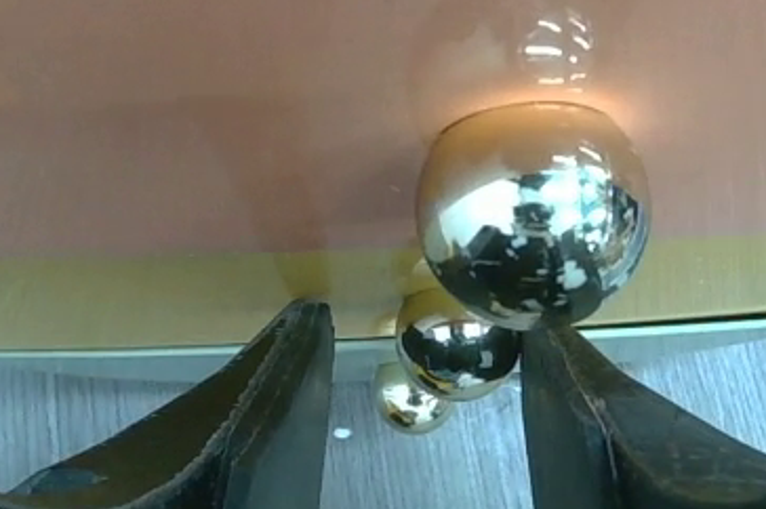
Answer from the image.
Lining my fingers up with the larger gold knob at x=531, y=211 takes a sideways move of 0.011 m right.
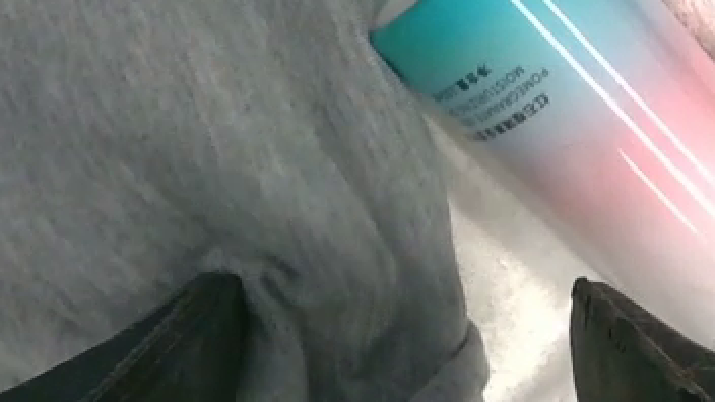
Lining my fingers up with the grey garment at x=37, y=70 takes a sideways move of 0.064 m left.
